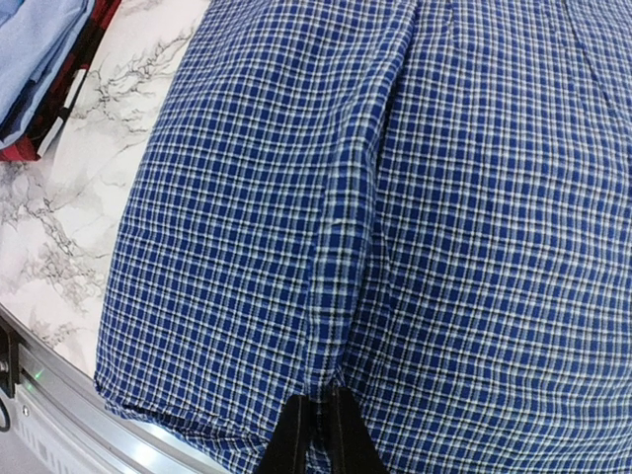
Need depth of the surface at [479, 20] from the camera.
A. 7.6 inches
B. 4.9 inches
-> B
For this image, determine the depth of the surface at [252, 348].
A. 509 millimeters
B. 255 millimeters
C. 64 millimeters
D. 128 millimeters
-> D
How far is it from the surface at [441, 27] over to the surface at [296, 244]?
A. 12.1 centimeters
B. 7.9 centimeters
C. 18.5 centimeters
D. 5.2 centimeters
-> A
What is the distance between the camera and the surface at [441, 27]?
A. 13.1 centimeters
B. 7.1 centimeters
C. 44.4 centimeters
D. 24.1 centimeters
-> A
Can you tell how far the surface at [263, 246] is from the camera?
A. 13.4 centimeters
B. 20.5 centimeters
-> A
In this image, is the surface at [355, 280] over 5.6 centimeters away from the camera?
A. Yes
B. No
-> A
